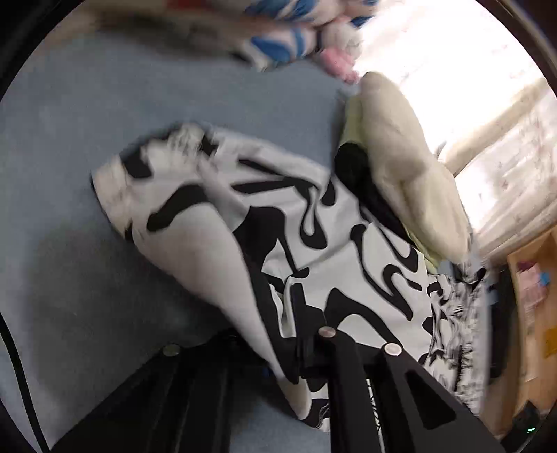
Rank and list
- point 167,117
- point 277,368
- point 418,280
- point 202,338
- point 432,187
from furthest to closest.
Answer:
point 432,187 > point 418,280 > point 167,117 > point 202,338 > point 277,368

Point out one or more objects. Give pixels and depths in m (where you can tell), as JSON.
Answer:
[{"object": "printed garment", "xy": [313, 237], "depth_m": 0.157}, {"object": "wooden shelf", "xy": [532, 296]}]

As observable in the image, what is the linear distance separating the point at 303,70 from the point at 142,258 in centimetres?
51.1

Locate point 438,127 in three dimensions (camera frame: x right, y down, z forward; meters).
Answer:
(0.876, -0.600, 0.808)

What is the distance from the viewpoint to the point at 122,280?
0.284 feet

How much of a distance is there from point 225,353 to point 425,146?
1.131 ft

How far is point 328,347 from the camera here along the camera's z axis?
74 millimetres

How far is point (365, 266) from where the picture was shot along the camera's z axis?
169 mm

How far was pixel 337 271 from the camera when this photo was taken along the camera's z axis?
0.504 feet

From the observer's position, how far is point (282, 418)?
0.10 metres

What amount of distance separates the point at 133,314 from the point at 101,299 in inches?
0.76

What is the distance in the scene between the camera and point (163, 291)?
9.7 cm

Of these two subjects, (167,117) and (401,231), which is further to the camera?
(401,231)

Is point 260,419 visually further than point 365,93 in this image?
No

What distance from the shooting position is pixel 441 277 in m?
0.29

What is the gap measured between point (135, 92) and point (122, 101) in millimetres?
21

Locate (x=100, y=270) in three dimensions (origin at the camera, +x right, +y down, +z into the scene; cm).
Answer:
(-9.1, 1.7, 8.1)

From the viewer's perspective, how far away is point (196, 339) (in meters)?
0.10
